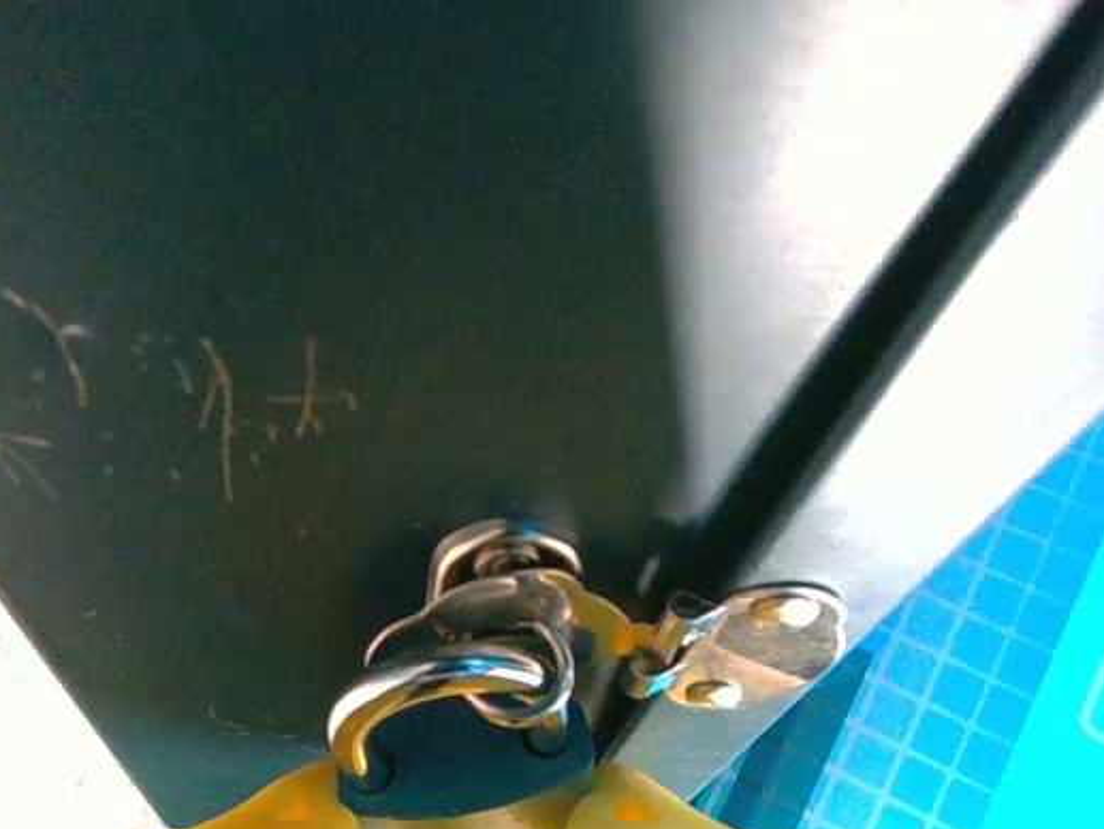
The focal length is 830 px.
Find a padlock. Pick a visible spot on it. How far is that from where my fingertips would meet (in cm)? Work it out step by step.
Where the fingertips would meet: at (465, 817), depth ~ 9.3 cm
Padlock: at (462, 791), depth ~ 7.8 cm
Forward = object depth - fingertip depth = 7.8 - 9.3 = -1.5 cm
Right of the fingertips ~ -0.1 cm
Down from the fingertips ~ -0.8 cm
Straight-line distance = sqrt(forward**2 + right**2 + down**2) = sqrt((-1.5)**2 + (-0.1)**2 + (-0.8)**2) = 1.7 cm
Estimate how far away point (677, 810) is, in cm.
7.9
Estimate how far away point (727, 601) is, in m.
0.073
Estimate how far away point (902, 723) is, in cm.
60.8
